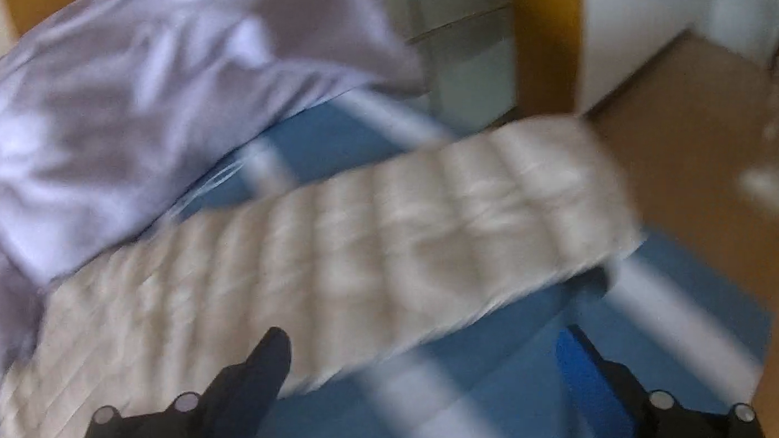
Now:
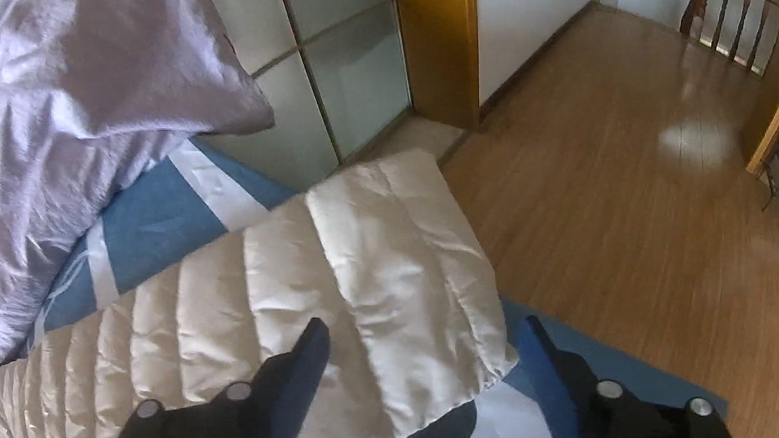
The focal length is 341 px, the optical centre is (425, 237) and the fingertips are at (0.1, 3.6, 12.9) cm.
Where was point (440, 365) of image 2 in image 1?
[607, 220]
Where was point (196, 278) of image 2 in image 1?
[404, 171]
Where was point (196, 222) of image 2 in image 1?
[376, 144]
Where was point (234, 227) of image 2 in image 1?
[422, 148]
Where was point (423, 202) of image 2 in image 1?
[585, 144]
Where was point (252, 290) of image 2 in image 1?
[460, 181]
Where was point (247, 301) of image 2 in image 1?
[453, 189]
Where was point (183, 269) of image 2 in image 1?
[389, 164]
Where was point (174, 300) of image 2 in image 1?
[378, 186]
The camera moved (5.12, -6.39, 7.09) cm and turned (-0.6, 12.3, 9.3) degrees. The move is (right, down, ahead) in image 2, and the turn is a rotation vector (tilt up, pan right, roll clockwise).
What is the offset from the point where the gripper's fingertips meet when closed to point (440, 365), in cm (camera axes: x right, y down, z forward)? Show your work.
Same point in image 1: (607, 220)
Lens distortion: large, but it has little effect on this depth
Corrected for the turn = (607, 220) rotated by (0.6, -12.3, -9.3) degrees = (517, 197)
Disparity in y = 197 - 365 = -168 px
Pixels from centre = 197 - 237 = -40 px
Depth = (focal length * move down - pixels from centre * move ahead) / disparity = (341 * (-6.39) - (-40) * 7.09) / (-168) = (-2178.99 - (-283.6)) / (-168) = -1895.39 / (-168) = 11.3 cm
Right of the camera ~ 0.5 cm
Down from the camera ~ 4.4 cm
Offset = (right, down, depth) - fingertips = (0.5, 4.4, 11.3) - (0.1, 3.6, 12.9) = (0.4, 0.8, -1.6) cm
Would closing now pinch that exact spot? yes
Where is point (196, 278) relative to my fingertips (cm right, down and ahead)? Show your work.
Same point in image 1: (404, 171)
Lens distortion: too large to triangulate
Depth by eye ~ 14.5 cm
Right of the camera ~ -11.7 cm
Down from the camera ~ 2.1 cm
Offset = (right, down, depth) - fingertips = (-11.7, 2.1, 14.5) - (0.1, 3.6, 12.9) = (-11.8, -1.5, 1.6) cm
Would closing now pinch that exact spot? no
